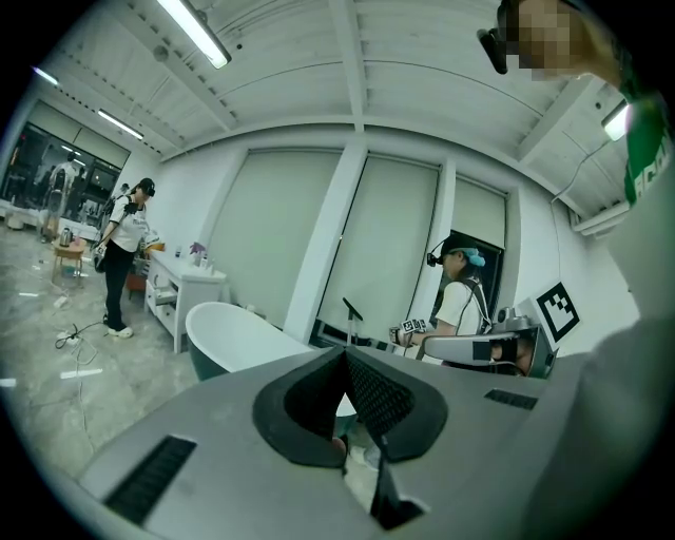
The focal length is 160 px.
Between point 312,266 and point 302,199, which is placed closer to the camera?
point 312,266

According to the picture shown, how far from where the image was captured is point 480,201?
1252mm

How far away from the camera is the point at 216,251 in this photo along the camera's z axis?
1720 mm

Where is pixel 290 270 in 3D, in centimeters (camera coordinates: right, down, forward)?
(-49.7, 0.7, 152.9)

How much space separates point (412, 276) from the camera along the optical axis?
4.337ft

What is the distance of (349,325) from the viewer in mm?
1305

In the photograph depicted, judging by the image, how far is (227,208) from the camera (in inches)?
70.20

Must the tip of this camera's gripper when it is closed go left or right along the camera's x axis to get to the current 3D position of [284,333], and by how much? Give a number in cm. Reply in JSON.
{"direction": "left", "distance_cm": 47.7}

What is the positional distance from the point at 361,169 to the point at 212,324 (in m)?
1.882

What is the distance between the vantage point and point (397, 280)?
134.6 cm

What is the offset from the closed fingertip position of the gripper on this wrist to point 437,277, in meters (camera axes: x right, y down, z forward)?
(0.720, 0.008, 0.994)

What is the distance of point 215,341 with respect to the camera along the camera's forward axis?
894 mm

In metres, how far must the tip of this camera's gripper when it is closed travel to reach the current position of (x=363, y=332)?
1.352

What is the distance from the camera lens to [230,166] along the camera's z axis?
1683 mm

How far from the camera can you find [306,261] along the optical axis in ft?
4.369

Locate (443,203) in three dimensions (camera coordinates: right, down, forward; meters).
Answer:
(0.864, -0.566, 1.157)

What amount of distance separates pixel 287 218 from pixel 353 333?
1329mm

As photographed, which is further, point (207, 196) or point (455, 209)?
point (207, 196)

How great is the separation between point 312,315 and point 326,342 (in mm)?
344

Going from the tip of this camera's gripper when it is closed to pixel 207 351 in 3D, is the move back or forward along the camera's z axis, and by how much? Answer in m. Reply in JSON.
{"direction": "forward", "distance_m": 0.497}

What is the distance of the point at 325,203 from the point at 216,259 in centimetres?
153.2

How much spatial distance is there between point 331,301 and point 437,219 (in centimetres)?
118.5

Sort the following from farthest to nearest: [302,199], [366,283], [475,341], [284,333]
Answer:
[302,199], [366,283], [284,333], [475,341]

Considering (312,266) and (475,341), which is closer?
(475,341)

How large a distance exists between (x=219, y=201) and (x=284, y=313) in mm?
1721

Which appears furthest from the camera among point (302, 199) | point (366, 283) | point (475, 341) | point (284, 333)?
point (302, 199)

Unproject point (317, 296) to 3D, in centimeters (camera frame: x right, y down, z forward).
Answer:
(-19.7, 23.1, 134.0)
